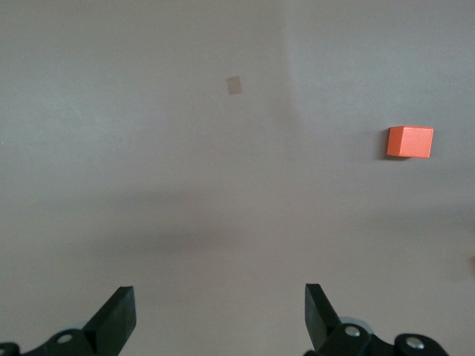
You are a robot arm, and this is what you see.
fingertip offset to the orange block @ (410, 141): Right: 28.5 cm / up: 10.0 cm / forward: 30.7 cm
